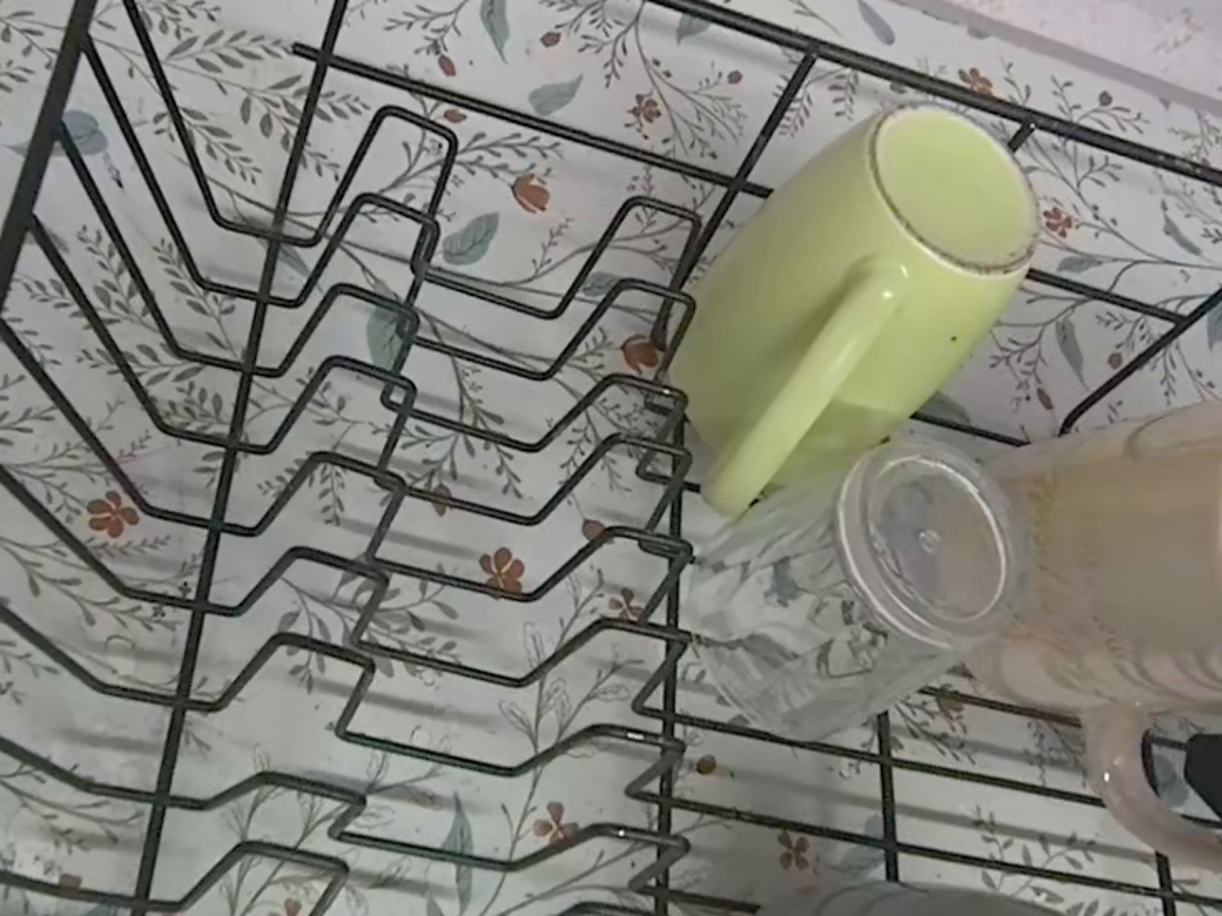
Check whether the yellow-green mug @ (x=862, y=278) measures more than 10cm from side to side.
nope
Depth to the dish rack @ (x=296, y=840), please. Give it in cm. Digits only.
32.3
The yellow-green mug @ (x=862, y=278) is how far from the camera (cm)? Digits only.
30.9
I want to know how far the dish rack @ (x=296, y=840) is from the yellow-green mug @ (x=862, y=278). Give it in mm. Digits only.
219
